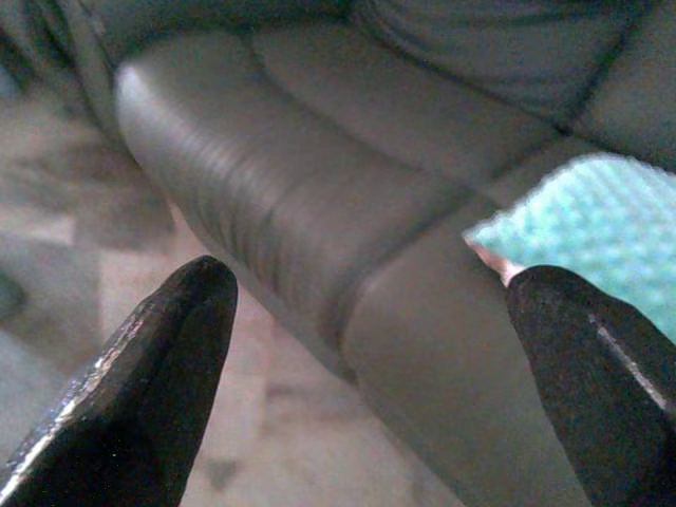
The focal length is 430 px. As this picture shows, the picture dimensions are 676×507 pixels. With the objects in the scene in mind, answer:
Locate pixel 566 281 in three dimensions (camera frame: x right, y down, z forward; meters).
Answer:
(0.046, 0.006, 0.086)

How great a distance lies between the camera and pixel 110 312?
2.911ft

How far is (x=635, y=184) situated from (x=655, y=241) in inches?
3.16

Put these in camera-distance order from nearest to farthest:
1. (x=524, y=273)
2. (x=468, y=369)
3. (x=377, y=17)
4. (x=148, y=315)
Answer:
(x=148, y=315) → (x=524, y=273) → (x=468, y=369) → (x=377, y=17)

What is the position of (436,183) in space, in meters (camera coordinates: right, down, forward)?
(0.126, -0.085, 0.546)

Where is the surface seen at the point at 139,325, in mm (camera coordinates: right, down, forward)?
(-31, 12, 68)

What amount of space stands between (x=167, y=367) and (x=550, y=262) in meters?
0.361

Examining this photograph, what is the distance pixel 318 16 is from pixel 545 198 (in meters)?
0.693

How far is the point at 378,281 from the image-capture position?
1.453 ft

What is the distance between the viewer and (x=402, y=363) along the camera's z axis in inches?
16.81

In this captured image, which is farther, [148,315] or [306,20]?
[306,20]

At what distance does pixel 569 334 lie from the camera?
0.256ft

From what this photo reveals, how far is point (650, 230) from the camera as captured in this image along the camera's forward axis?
13.71 inches

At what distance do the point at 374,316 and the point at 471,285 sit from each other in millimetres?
101

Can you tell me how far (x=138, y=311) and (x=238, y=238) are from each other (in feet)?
1.646

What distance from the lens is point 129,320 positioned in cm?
7.0

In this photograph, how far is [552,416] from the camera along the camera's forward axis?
8.5cm

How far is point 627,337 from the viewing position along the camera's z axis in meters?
0.068

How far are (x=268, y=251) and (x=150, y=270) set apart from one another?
0.550 m

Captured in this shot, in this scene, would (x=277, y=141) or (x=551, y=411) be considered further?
(x=277, y=141)

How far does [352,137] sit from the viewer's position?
2.021 feet

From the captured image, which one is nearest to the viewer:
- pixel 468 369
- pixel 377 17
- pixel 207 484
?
pixel 468 369

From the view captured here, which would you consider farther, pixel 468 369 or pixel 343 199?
pixel 343 199
